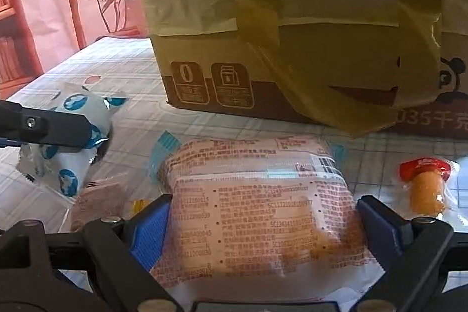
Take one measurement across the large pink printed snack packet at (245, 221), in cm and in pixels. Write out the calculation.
Physical span ≈ 6.6 cm
Edge pixels: (168, 219), (361, 224)
Span in the image = √((361 − 168)² + (224 − 219)²) = 193 px
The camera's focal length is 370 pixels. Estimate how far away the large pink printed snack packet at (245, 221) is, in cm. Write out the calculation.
Distance = focal length × physical span ÷ span in the image = 370 × 6.6 ÷ 193 = 12.7 cm
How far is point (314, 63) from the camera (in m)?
0.258
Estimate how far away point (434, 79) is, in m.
0.203
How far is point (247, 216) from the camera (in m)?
0.119
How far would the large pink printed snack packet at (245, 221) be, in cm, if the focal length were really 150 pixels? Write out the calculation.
Distance = focal length × physical span ÷ span in the image = 150 × 6.6 ÷ 193 = 5.1 cm
